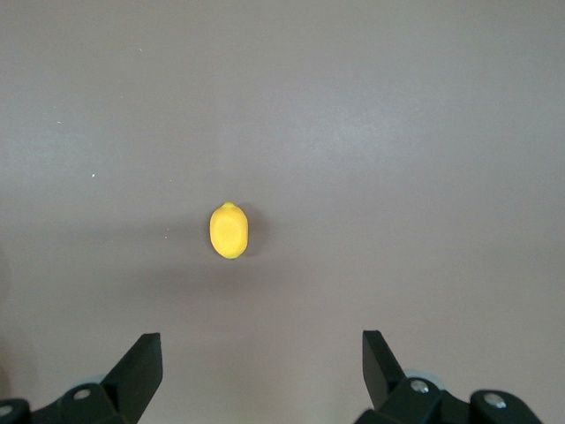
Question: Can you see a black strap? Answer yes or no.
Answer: No

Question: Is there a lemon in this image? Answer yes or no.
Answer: Yes

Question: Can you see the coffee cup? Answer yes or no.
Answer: No

